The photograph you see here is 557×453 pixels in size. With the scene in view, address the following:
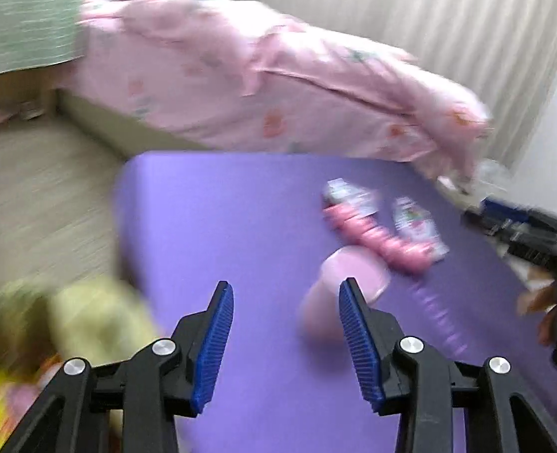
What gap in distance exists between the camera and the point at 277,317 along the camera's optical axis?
0.25 metres

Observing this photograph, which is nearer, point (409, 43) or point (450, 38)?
point (450, 38)

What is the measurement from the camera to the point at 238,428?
0.558 feet

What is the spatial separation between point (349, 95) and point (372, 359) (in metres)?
0.69

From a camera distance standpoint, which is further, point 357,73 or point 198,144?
point 198,144

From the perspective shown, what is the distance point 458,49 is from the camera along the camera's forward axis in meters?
1.72

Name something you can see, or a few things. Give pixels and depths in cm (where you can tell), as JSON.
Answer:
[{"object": "mat", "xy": [237, 216], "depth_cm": 33.0}, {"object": "cup", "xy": [332, 294]}, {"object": "yellow-lined trash bin", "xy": [13, 355]}]

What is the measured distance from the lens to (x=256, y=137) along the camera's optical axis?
819mm

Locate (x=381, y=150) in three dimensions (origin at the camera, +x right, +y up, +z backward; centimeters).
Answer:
(23.8, 17.4, -67.0)

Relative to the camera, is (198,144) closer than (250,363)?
No

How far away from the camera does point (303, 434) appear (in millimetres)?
176

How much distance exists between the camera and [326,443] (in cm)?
17.2

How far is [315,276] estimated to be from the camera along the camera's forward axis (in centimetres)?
29.4

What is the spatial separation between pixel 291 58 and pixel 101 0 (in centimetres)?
123.0

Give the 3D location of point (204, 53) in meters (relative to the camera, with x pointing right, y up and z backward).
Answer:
(-0.219, 0.501, -0.775)

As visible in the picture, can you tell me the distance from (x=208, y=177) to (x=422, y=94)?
495 millimetres

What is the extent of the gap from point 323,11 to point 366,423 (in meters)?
2.74

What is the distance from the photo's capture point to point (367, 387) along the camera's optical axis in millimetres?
74
